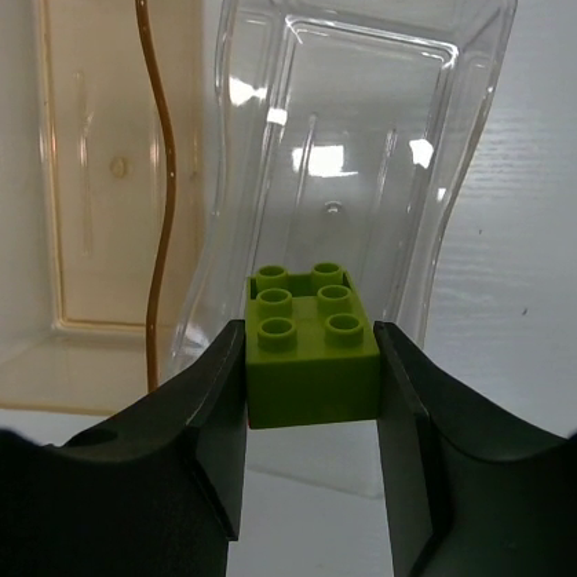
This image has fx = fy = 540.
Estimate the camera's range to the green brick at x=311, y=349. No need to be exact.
Roughly 13 cm
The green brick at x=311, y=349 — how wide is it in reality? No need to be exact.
Roughly 3 cm
